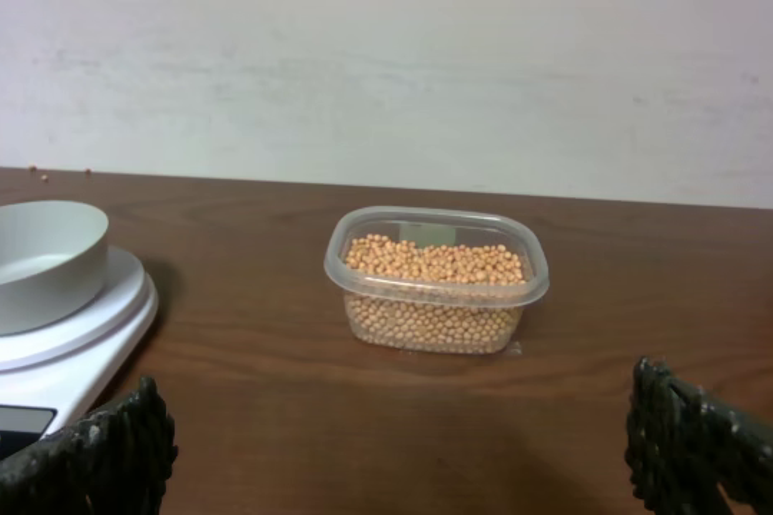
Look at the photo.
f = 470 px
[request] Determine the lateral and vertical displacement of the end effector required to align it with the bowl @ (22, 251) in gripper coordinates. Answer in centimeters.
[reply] left: 28.2 centimeters; down: 7.2 centimeters
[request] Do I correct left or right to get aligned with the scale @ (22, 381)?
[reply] left
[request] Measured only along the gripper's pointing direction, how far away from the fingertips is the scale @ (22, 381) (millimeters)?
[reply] 152 millimeters
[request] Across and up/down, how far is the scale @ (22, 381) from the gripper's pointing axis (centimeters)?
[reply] left: 22.6 centimeters; down: 11.7 centimeters
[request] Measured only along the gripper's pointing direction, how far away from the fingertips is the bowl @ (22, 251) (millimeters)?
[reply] 248 millimeters
